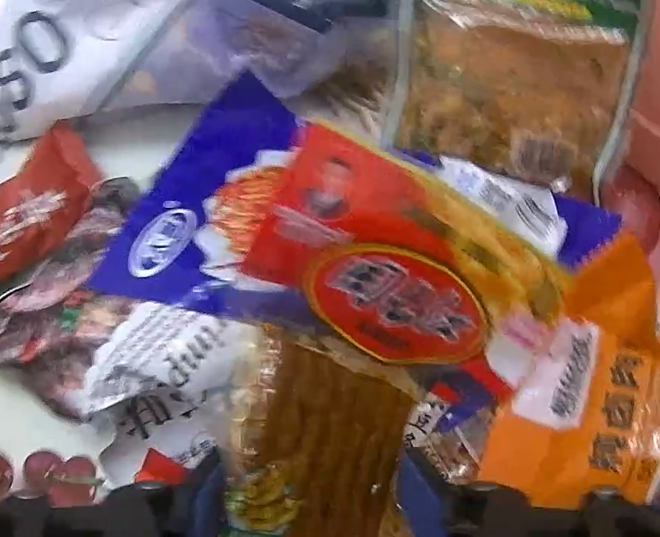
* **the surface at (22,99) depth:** 0.218 metres
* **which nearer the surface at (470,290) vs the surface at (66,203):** the surface at (470,290)
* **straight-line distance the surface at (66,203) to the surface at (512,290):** 0.183 metres
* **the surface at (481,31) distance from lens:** 0.200 metres
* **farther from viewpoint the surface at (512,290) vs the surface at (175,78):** the surface at (175,78)
